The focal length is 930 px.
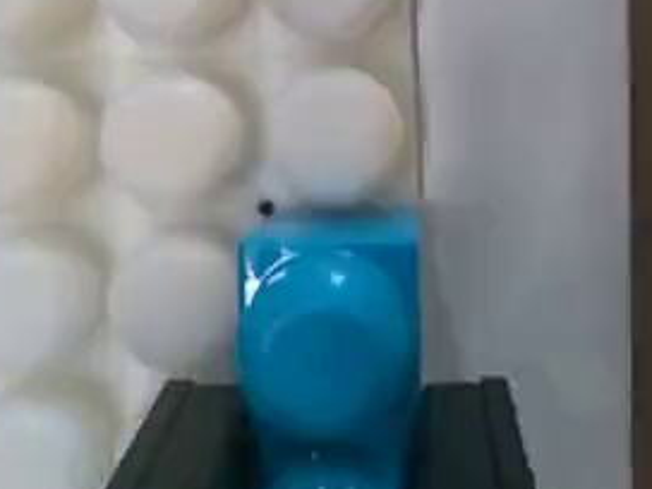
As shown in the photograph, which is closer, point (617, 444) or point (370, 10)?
point (370, 10)

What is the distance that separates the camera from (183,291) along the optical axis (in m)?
0.184

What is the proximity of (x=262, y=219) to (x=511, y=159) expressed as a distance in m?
0.054

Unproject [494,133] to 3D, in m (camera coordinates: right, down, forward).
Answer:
(0.036, -0.024, 0.194)

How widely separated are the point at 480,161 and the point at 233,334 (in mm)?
62

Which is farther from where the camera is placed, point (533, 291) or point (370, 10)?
point (533, 291)

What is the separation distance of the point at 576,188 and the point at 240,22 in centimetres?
7.9

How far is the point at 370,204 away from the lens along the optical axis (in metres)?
0.180

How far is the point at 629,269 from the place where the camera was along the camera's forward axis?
199 millimetres

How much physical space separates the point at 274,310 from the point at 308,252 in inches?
0.47

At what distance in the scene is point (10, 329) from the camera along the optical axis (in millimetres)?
187

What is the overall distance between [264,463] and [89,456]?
0.056 m

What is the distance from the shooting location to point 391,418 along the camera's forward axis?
5.76 inches

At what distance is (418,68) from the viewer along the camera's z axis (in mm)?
191

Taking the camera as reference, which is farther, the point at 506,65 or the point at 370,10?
the point at 506,65

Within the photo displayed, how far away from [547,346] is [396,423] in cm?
6.6

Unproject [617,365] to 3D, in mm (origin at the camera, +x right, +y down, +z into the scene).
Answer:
(63, 26, 202)

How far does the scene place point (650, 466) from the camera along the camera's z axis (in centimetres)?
21.4

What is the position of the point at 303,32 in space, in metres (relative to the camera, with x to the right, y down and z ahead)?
(-0.004, -0.041, 0.176)

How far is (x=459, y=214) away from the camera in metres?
0.197

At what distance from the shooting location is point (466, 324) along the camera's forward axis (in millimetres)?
201
